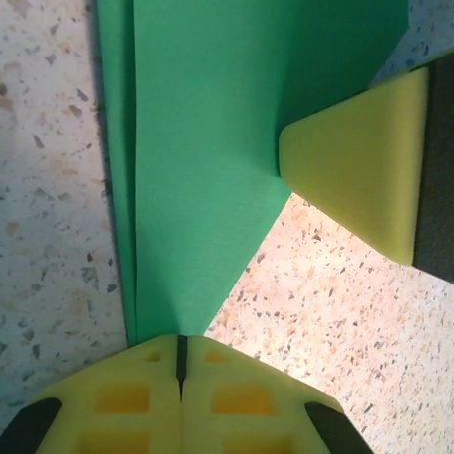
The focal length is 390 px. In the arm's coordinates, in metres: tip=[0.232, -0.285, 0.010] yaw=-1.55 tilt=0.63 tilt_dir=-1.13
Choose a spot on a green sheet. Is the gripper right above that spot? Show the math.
Green sheet: pixel (215, 61)
Spot straight below the gripper: (175, 351)
Gap right in the picture ≈ 0.008 m
Gap up in the picture ≈ 0.068 m
Picture right, in the arm's axes = (cos(yaw), sin(yaw)) = (cos(-1.55), sin(-1.55)) = (0.021, -1.000)
Picture up, in the arm's axes = (-sin(yaw), cos(yaw)) = (1.000, 0.021)
Move = gap right × picture right + gap up × picture up = 0.008 × (0.021, -1.000) + 0.068 × (1.000, 0.021) = (0.068, -0.007) m
New position = tip + move = (0.232, -0.285) + (0.068, -0.007) = (0.300, -0.292) m
Length of the move = √(0.068² + (-0.007)²) = 0.068 m
Lined up (within 0.02 m)? 0.068 ≥ 0.02, so no
